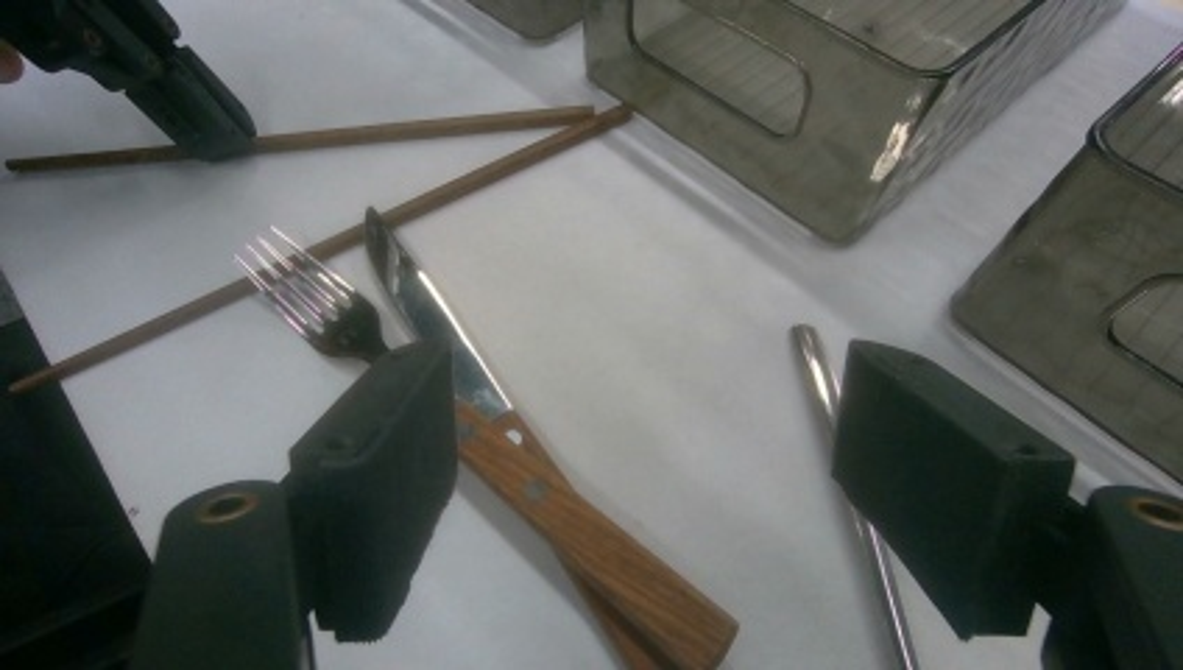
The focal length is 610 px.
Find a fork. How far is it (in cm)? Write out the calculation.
Location: (313, 300)
Endpoints: (290, 323), (337, 276)
Size in the image = √((337 − 290)² + (323 − 276)²) = 66 px
Real size ≈ 2.4 cm
Depth = focal length × real size ÷ size in the image = 610 × 2.4 ÷ 66 = 22.2 cm
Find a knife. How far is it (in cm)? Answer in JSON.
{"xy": [676, 632], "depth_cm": 14.3}
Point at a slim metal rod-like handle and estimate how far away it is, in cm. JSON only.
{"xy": [818, 372], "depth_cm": 20.3}
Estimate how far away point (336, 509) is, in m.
0.065
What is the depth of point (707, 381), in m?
0.203
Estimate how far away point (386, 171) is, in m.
0.257
